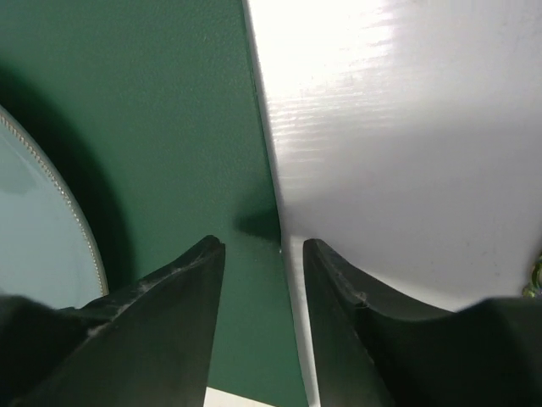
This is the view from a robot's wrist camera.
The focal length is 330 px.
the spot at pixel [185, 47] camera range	13 centimeters
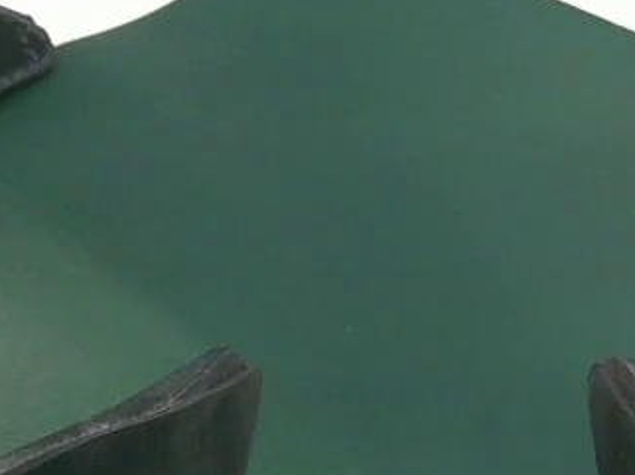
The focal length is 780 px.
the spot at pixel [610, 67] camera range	31 centimeters
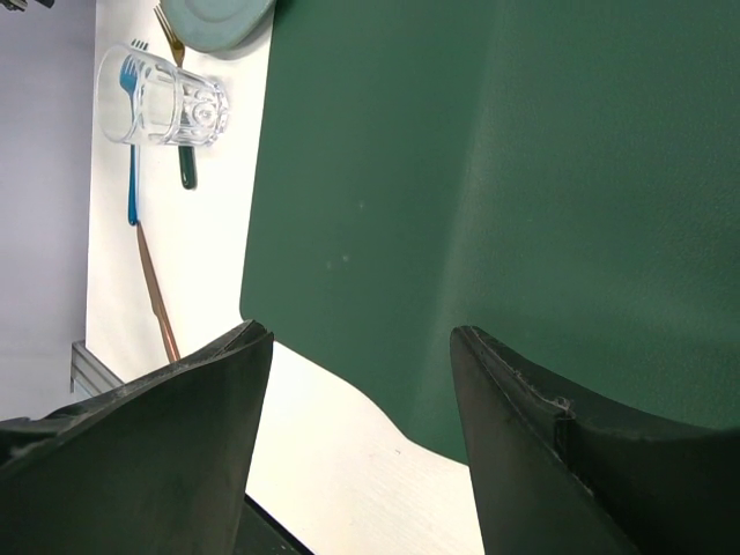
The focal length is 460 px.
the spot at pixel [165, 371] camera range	10 centimeters
